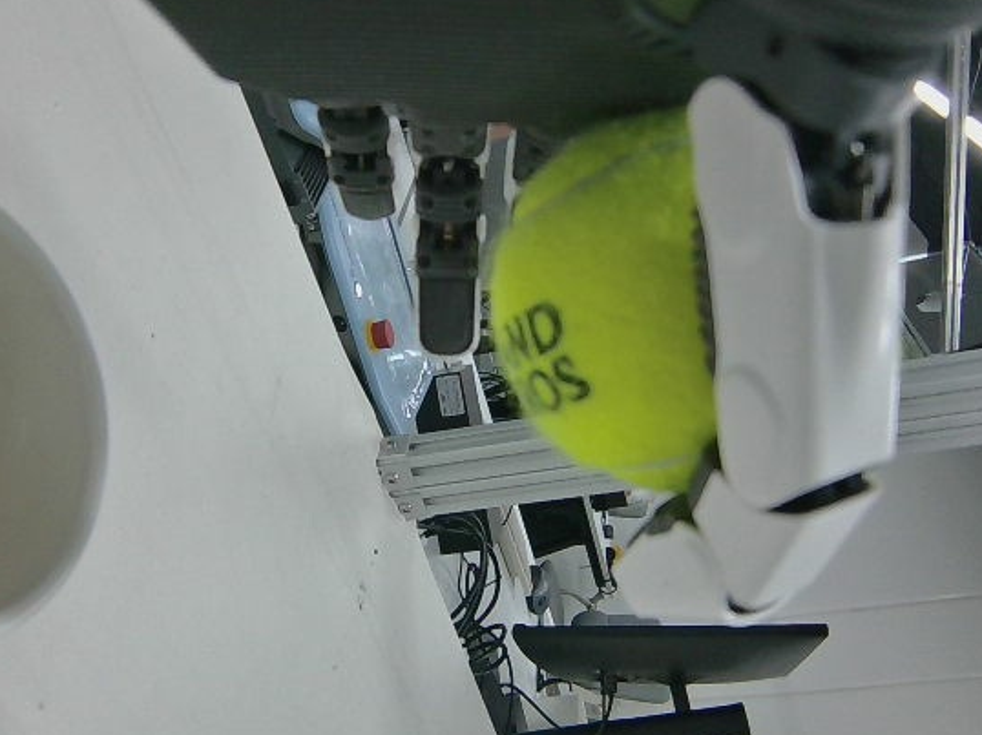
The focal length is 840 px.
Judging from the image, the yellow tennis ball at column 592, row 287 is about 4.4 cm long.
